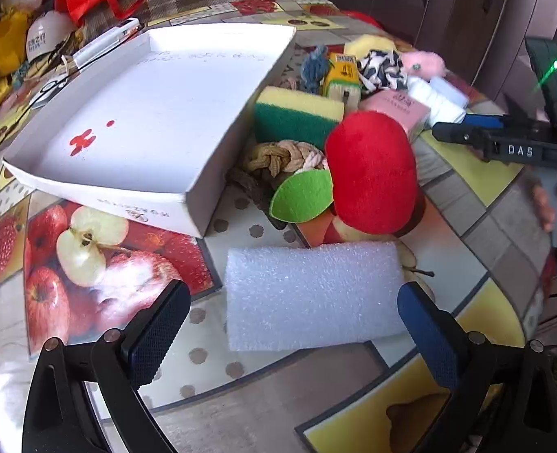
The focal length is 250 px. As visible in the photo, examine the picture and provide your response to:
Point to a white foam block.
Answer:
(313, 296)

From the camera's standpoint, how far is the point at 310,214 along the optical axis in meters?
0.14

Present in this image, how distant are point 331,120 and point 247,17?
0.46 metres

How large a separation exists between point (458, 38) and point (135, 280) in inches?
28.02

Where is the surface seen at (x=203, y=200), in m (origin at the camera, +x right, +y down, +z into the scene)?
(-0.039, -0.013, 0.128)

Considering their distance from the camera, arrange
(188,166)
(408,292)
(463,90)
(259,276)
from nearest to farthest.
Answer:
1. (408,292)
2. (259,276)
3. (188,166)
4. (463,90)

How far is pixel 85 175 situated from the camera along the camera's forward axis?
0.534ft

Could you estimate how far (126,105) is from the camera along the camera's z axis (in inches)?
8.40

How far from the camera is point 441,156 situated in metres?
0.19

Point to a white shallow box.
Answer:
(146, 111)

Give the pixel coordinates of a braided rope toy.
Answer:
[282,157]

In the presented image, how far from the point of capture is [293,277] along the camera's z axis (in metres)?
0.12

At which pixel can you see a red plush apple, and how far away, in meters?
(372,171), 0.109 meters

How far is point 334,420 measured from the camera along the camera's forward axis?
9.3cm

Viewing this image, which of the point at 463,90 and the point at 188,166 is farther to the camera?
the point at 463,90

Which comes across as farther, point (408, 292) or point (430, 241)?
point (430, 241)

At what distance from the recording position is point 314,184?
0.455 feet

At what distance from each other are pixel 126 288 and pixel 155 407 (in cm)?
6.9

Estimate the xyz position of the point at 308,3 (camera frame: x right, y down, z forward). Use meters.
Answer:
(0.067, -0.568, 0.453)

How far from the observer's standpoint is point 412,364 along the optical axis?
106mm

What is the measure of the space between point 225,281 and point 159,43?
0.39 metres

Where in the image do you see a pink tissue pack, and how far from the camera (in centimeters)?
[394,108], 17.7 centimeters

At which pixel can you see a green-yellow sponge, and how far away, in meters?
[296,113], 0.149 meters
